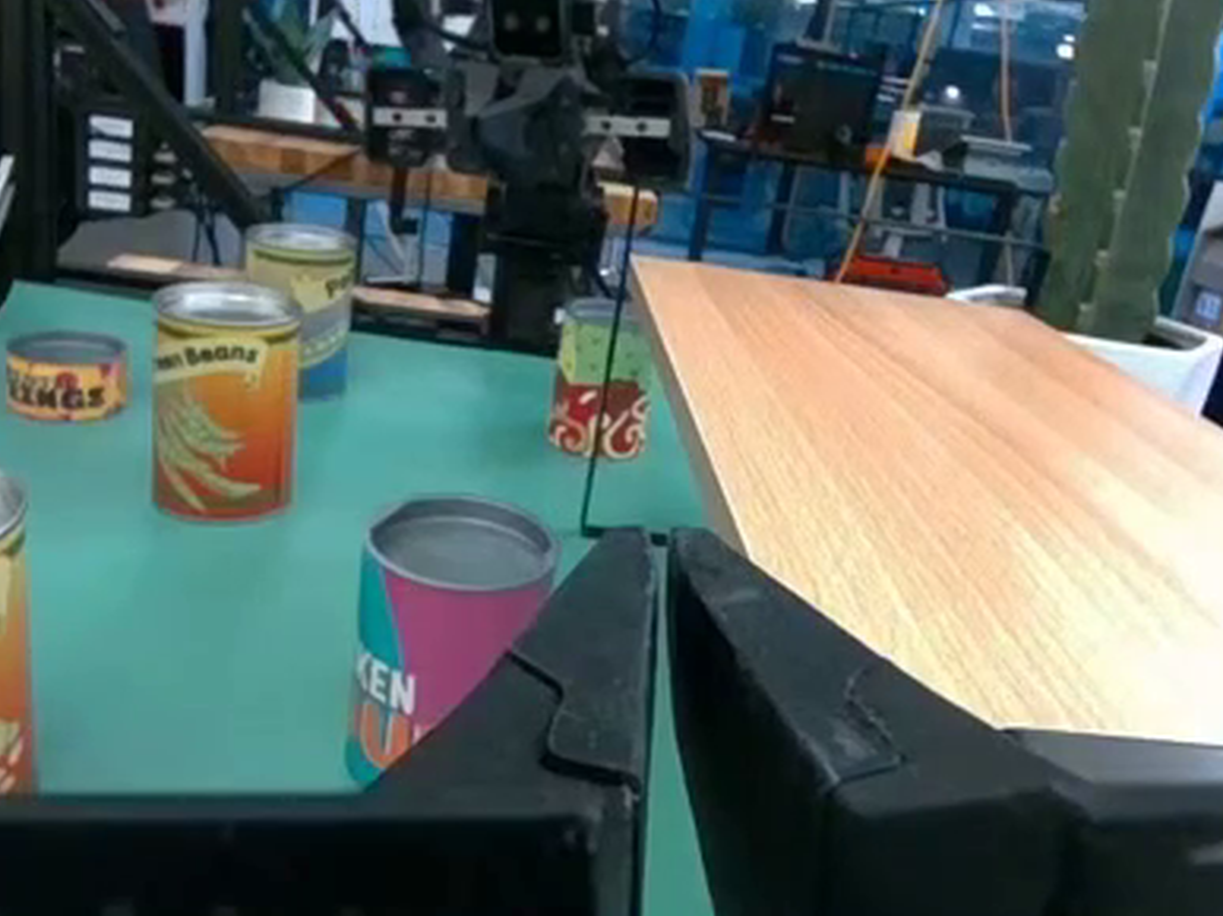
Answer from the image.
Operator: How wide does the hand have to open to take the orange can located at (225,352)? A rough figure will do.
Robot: roughly 0.06 m
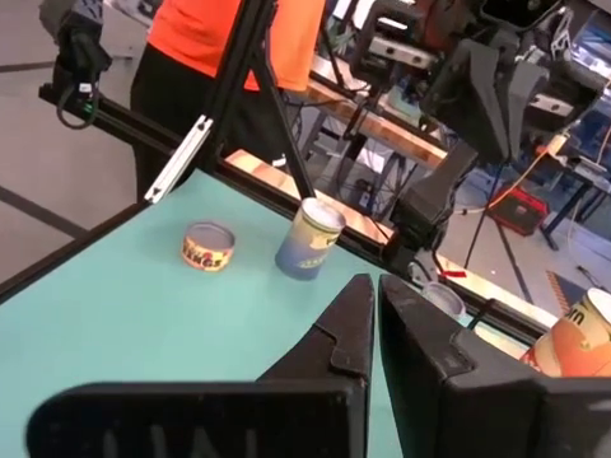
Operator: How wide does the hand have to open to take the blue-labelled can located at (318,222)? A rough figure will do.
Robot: roughly 0.06 m
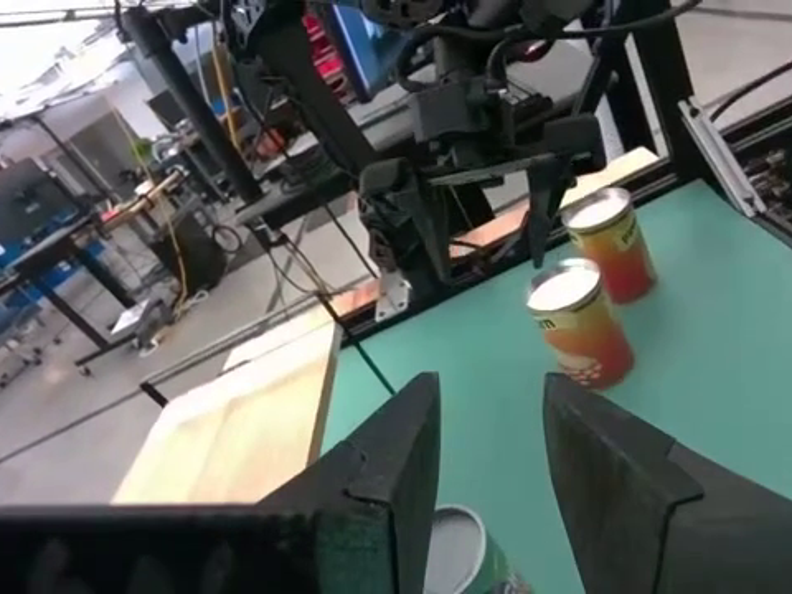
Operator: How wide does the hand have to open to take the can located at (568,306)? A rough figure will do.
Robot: roughly 0.06 m
